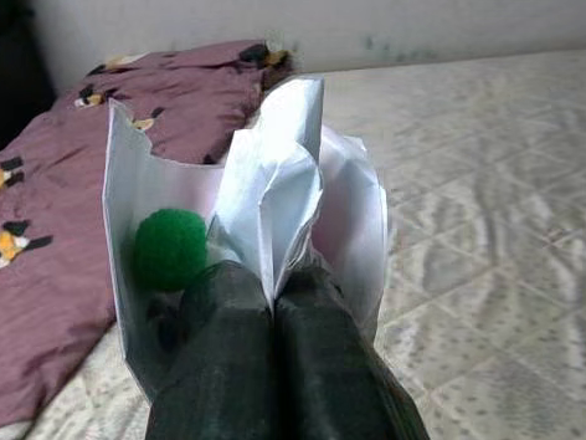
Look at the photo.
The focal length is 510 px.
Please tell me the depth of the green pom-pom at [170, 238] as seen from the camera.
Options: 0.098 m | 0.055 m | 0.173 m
0.098 m

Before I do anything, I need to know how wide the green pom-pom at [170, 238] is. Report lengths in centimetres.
1.4 cm

